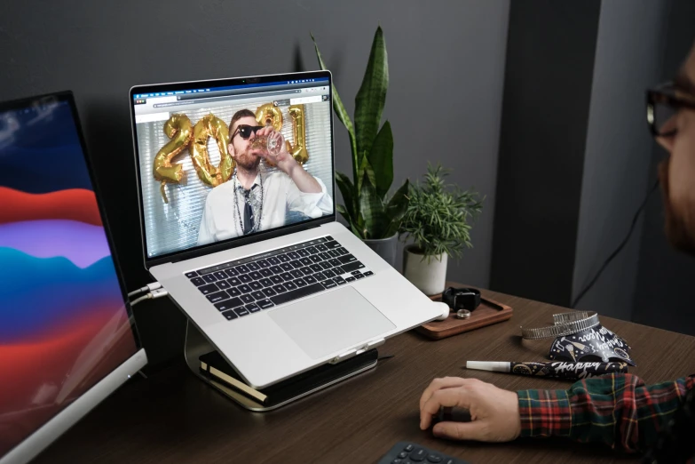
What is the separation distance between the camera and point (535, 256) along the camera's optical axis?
2201 mm

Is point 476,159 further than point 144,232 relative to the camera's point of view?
Yes

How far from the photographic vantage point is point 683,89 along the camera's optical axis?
0.72 metres

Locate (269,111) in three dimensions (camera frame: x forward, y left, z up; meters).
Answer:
(1.13, 0.13, 0.20)

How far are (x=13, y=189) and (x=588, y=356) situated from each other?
2.90ft

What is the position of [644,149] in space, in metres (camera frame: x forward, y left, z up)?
(2.42, -1.03, 0.29)

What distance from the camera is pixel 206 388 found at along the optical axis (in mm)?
1061

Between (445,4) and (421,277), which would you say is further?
(445,4)

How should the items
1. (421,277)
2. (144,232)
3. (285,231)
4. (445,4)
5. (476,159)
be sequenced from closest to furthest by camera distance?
(144,232), (285,231), (421,277), (445,4), (476,159)

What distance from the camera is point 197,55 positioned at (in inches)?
46.1

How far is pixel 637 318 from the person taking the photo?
2.66m

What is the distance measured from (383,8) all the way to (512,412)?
991mm

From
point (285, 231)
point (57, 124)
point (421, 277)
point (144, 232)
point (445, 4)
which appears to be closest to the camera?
point (57, 124)

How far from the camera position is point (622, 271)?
2484 millimetres

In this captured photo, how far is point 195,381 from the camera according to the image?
108cm

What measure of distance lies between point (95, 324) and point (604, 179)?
5.73 ft

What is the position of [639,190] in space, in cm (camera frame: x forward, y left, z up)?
(245, -103, 15)

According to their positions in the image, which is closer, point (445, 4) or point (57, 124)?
point (57, 124)

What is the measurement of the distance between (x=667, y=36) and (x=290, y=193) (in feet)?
5.78

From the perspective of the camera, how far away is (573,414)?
92cm

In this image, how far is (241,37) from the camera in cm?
124

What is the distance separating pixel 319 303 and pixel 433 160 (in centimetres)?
87

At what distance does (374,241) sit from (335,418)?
0.42 metres
